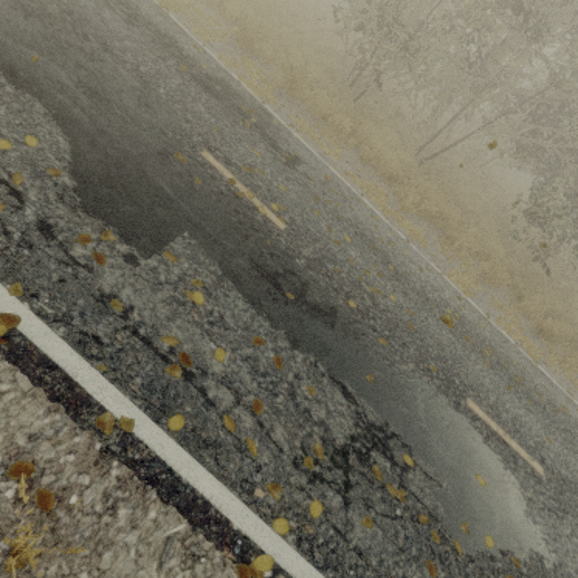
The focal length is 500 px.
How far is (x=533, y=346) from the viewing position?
11123mm

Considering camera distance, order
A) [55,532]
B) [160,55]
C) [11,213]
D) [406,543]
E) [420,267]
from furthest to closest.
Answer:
[420,267]
[160,55]
[406,543]
[11,213]
[55,532]

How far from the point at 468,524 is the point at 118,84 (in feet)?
21.6

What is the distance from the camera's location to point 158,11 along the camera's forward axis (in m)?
9.01

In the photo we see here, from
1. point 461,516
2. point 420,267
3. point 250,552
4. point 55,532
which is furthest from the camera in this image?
point 420,267

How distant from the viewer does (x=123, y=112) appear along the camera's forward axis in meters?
5.90

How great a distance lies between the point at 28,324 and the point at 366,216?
675 centimetres

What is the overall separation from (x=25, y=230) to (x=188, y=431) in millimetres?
2103

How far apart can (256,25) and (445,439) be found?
989 cm

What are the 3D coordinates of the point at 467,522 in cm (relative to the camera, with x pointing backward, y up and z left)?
(-535, -240, -185)

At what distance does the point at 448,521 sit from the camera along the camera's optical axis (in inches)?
206

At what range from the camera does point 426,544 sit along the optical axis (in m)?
4.83

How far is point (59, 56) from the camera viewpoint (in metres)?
5.75

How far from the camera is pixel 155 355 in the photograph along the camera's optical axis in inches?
163

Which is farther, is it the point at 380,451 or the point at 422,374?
the point at 422,374

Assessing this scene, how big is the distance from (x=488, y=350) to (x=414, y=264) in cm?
199

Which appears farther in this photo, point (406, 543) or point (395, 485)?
point (395, 485)

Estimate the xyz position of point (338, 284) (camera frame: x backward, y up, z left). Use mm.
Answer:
(-6706, 88, -669)

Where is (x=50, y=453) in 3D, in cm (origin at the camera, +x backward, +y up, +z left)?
(-332, -106, 156)

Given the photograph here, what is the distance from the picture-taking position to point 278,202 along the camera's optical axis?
23.2 ft

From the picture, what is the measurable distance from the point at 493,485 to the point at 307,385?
9.32 feet

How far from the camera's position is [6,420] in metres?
3.27
